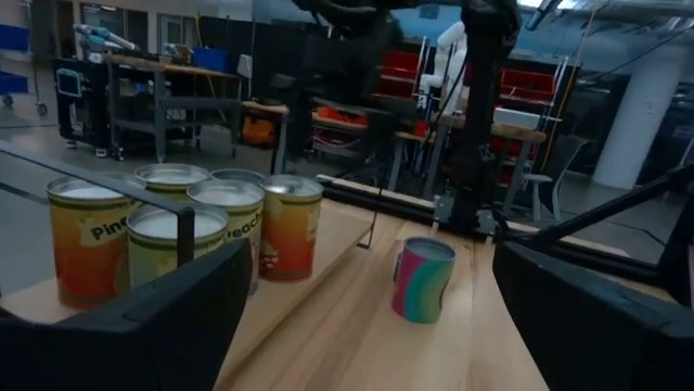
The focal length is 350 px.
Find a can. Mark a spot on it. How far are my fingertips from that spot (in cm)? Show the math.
Where the fingertips would meet: pixel (381, 260), depth ≈ 11.0 cm
Can: pixel (293, 191), depth ≈ 35.9 cm
Ahead = object depth - fingertip depth = 35.9 - 11.0 = 24.9 cm
Right of the fingertips ≈ -6.7 cm
Down from the fingertips ≈ -2.6 cm
Straight-line distance = √(ahead² + right² + down²) = √(24.9² + (-6.7)² + (-2.6)²) = 25.9 cm
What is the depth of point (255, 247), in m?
0.337
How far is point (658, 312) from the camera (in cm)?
6.4
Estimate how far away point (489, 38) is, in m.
0.584
